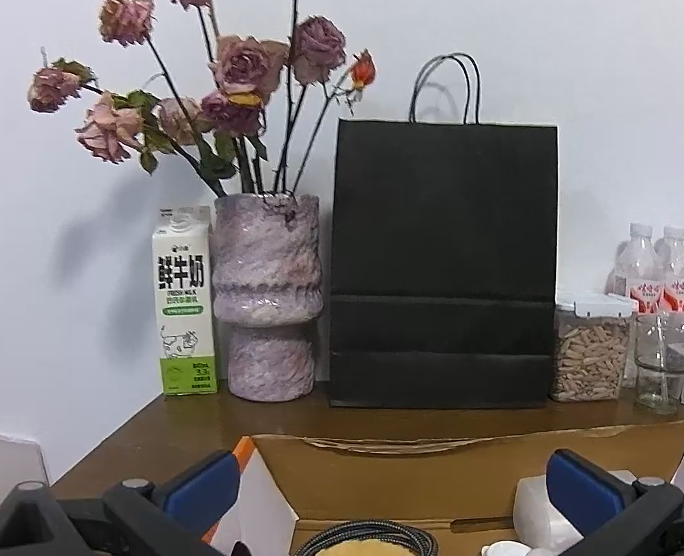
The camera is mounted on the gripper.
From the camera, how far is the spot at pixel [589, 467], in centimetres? 11
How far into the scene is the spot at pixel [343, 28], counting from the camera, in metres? 0.62
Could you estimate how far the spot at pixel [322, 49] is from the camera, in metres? 0.44
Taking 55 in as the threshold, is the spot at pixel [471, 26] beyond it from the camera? no
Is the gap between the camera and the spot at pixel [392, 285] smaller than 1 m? yes
